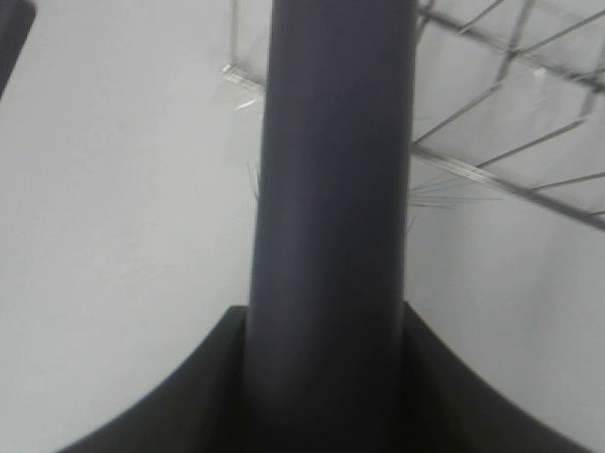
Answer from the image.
The point at column 300, row 237 appears at a camera distance of 3.6 inches.
The brush handle @ column 335, row 182 appears at a camera distance of 3.5 inches.
The point at column 549, row 422 appears at a camera distance of 12.1 inches.
The point at column 433, row 400 appears at a camera distance of 3.1 inches.
